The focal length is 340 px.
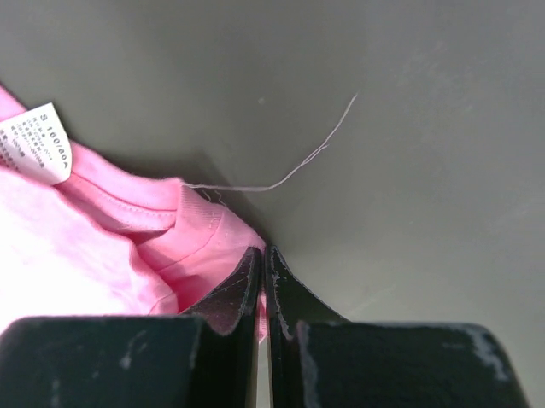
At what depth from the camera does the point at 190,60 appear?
121mm

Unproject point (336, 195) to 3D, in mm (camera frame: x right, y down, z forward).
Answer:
(26, -3, 136)

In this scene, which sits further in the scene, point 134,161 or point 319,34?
point 134,161

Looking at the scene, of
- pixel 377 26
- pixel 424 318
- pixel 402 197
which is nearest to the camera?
pixel 377 26

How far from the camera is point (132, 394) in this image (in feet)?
0.095

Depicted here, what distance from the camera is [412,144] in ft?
0.403

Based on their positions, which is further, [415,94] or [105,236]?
[105,236]

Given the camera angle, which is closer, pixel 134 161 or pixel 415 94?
pixel 415 94

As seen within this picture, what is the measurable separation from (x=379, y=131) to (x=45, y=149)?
0.137m

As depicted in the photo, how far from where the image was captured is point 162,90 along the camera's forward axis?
12.7 cm

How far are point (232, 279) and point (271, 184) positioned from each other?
49 mm

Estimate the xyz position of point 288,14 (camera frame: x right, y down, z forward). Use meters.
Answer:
(0.005, -0.063, 0.110)

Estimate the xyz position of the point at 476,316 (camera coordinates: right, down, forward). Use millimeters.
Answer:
(94, 52, 152)

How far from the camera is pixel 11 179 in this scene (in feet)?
0.455

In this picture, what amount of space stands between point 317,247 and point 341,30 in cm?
8.5

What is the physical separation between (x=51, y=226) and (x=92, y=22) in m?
0.088

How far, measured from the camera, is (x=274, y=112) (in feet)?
0.410

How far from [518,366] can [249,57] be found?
0.189 m

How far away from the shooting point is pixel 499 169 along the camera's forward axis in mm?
122

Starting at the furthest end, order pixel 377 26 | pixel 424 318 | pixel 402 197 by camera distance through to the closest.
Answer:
pixel 424 318 > pixel 402 197 > pixel 377 26

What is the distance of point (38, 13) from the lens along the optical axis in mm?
121

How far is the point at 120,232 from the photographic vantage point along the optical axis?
0.151 meters
